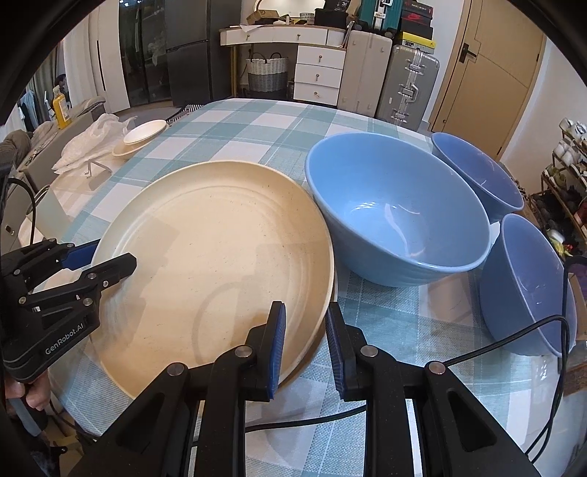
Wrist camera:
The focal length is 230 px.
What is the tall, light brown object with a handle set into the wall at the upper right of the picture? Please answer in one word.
Door
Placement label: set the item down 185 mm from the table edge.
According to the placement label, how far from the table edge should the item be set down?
The label states that the item should be set down 185 mm from the table edge.
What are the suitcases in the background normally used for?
Suitcases are normally used for carrying clothes and belongings when travelling.
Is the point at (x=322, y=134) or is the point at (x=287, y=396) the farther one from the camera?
point at (x=322, y=134)
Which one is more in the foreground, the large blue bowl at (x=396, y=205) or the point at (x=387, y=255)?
point at (x=387, y=255)
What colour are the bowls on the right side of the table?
The bowls on the right side of the table are blue.
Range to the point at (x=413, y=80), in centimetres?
122.8
